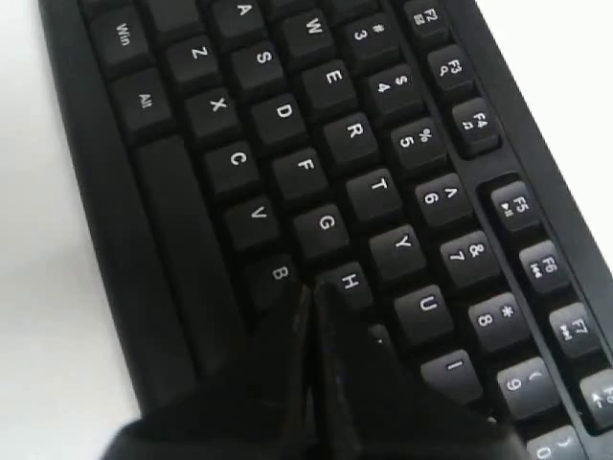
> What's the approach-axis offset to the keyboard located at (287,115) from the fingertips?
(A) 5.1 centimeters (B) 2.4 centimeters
(A) 5.1 centimeters
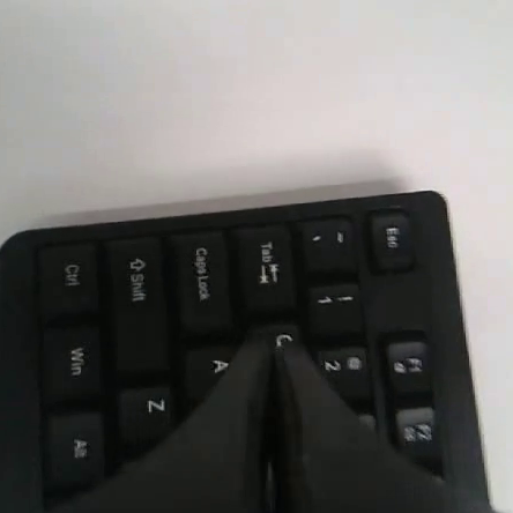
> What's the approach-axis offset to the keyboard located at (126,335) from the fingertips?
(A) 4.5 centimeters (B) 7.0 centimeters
(A) 4.5 centimeters
